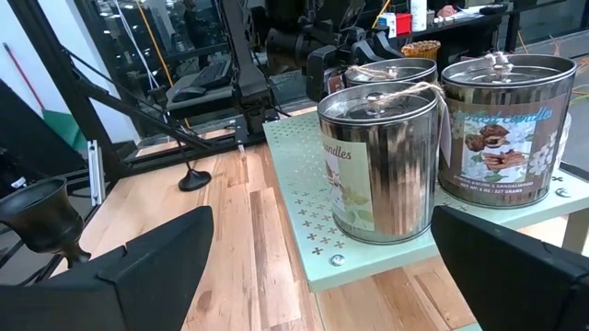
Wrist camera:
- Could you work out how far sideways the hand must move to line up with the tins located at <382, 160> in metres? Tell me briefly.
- Around 0.036 m to the right.
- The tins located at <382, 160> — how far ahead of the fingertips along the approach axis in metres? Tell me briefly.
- Approx. 0.066 m.
